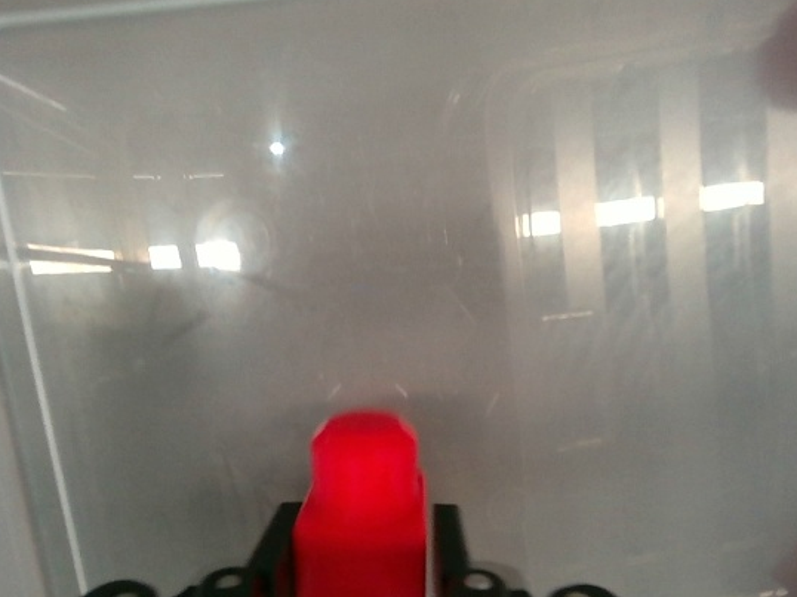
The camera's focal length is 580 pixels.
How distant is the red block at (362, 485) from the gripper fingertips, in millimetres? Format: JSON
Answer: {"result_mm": 39}
